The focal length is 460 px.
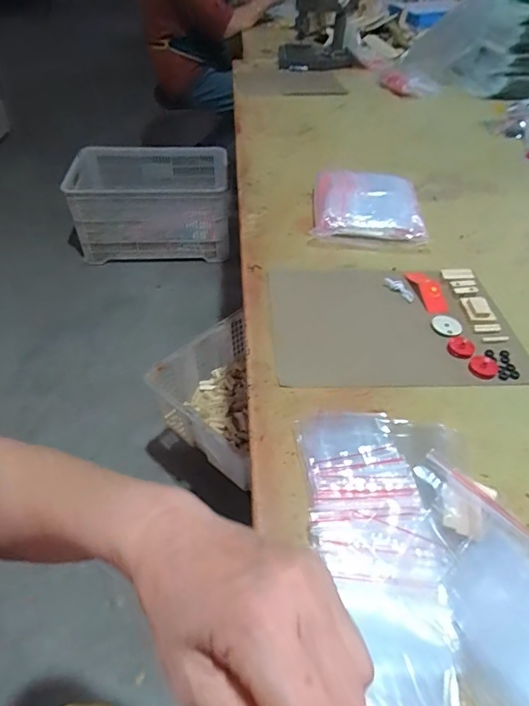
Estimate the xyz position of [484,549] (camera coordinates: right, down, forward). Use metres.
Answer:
(0.167, 0.150, 0.349)

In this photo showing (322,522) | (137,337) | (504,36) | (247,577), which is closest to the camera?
(247,577)

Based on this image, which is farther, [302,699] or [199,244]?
[199,244]

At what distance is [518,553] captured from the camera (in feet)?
1.145

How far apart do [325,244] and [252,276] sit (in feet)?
0.448

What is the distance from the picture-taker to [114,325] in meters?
1.955

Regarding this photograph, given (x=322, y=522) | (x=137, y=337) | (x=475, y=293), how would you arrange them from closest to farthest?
(x=322, y=522)
(x=475, y=293)
(x=137, y=337)

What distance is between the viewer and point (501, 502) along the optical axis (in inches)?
15.26

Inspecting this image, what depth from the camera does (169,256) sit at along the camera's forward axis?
6.795 feet

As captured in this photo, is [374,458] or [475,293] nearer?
[374,458]

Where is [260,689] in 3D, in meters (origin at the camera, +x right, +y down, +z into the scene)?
(-0.001, 0.121, 0.164)

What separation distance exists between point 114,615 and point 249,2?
9.105 feet

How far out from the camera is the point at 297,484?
0.392 meters

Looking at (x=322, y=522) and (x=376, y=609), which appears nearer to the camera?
(x=376, y=609)

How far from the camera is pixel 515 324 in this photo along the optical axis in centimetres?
56.0

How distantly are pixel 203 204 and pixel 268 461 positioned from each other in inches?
69.90

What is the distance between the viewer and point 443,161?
90.3cm

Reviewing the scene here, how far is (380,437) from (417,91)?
1.211 metres

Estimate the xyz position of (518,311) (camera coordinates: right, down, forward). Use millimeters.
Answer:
(322, -52, 579)

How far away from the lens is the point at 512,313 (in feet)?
1.896

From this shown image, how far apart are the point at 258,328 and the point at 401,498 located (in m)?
0.250

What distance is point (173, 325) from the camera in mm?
1923

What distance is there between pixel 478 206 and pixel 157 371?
0.722 metres
